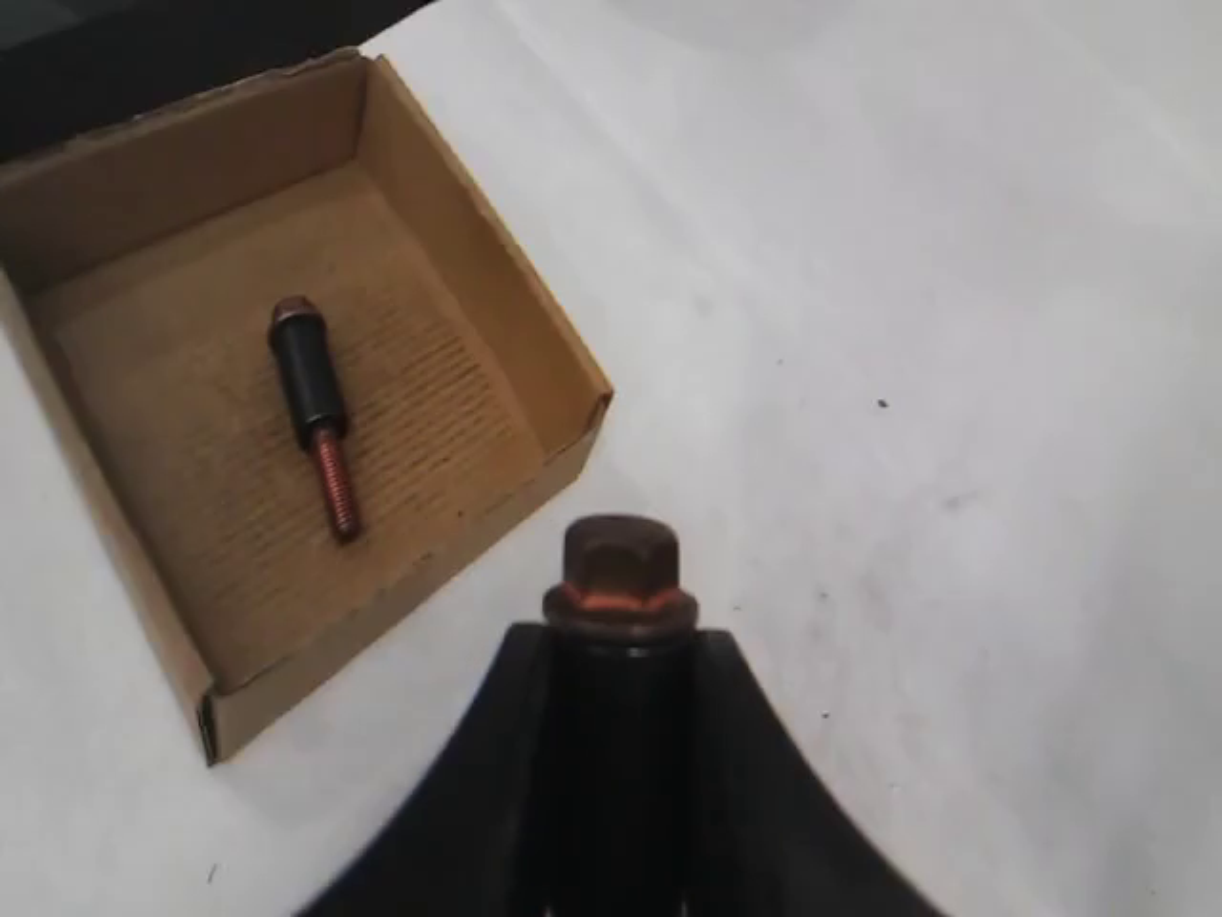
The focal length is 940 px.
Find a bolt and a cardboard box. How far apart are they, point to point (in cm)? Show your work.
Bolt: at (298, 329), depth ≈ 29.1 cm
Cardboard box: at (155, 237), depth ≈ 31.2 cm
Offset in the image plane ≈ 6.2 cm
Depth offset = 31.2 - 29.1 = 2.1 cm
Straight-line distance = √(offset in the image plane² + depth offset²) = √(6.2² + 2.1²) = 6.5 cm
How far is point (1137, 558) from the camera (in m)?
0.362
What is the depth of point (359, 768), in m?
0.245
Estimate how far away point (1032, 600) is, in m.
0.336
